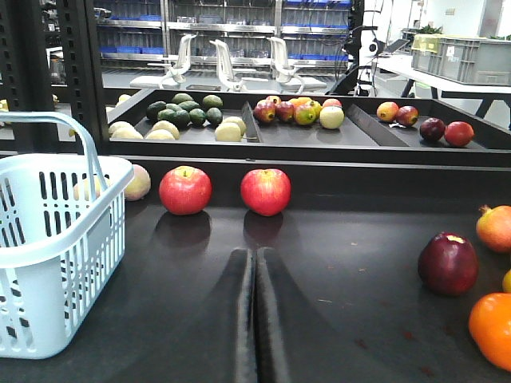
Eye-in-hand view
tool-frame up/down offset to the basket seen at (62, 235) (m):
0.11 down
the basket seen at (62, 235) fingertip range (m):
0.32
